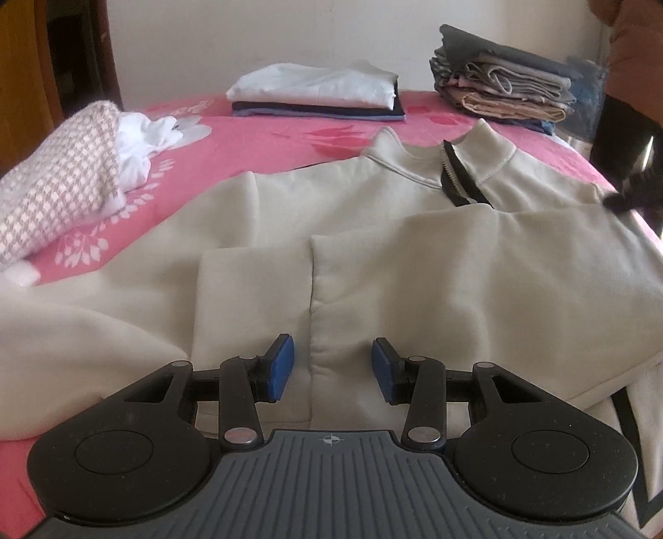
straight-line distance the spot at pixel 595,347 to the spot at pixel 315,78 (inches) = 21.0
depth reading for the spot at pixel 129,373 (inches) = 5.1
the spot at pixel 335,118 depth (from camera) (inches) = 17.7
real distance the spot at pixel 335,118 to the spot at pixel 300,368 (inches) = 16.7
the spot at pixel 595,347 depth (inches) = 5.3
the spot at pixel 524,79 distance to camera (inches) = 15.2
